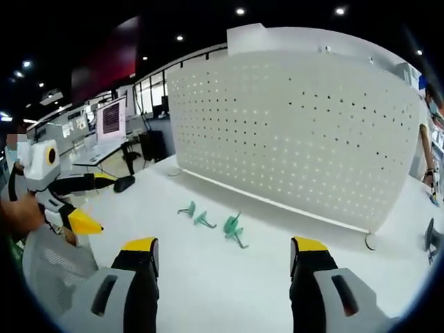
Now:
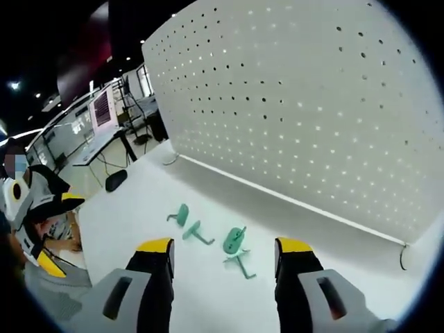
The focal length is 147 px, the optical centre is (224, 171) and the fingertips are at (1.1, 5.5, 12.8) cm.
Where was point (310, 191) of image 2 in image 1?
[299, 198]
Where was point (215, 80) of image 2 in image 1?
[227, 118]
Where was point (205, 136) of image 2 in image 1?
[210, 156]
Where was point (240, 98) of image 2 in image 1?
[244, 132]
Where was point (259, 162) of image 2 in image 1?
[255, 177]
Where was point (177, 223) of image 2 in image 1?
[188, 214]
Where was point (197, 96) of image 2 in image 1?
[209, 125]
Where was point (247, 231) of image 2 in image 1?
[241, 219]
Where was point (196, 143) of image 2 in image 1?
[201, 161]
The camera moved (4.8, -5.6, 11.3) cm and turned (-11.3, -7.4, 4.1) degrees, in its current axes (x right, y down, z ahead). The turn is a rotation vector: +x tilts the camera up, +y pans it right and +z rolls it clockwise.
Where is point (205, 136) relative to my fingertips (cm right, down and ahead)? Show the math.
Same point in image 1: (210, 156)
Lens distortion: small
Corrected for the turn = (210, 156) rotated by (11.3, 7.4, -4.1) degrees = (227, 126)
Disparity in x = 227 - 205 = 22 px
Pixels from centre = 227 - 224 = 3 px
Depth = (focal length · move right - pixels from centre · move ahead) / disparity = (147 · 4.8 - 3 · 11.3) / 22 = (705.6 - 33.9) / 22 = 671.7 / 22 = 30.5 cm
Right of the camera ≈ -4.1 cm
Down from the camera ≈ -7.5 cm
Offset = (right, down, depth) - fingertips = (-4.1, -7.5, 30.5) - (1.1, 5.5, 12.8) = (-5.2, -13.0, 17.7) cm
Between the fingers? no
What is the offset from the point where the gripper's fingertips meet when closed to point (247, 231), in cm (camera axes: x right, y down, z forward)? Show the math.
Same point in image 1: (241, 219)
Lens distortion: small
Corrected for the turn = (241, 219) rotated by (11.3, 7.4, -4.1) degrees = (262, 187)
Disparity in y = 187 - 231 = -44 px
Pixels from centre = 187 - 171 = 16 px
Depth = (focal length · move down - pixels from centre · move ahead) / disparity = (147 · (-5.6) - 16 · 11.3) / (-44) = (-823.2 - 180.8) / (-44) = -1004 / (-44) = 22.8 cm
Right of the camera ≈ 3.8 cm
Down from the camera ≈ 9.9 cm
Offset = (right, down, depth) - fingertips = (3.8, 9.9, 22.8) - (1.1, 5.5, 12.8) = (2.7, 4.4, 10.0) cm
Between the fingers? no
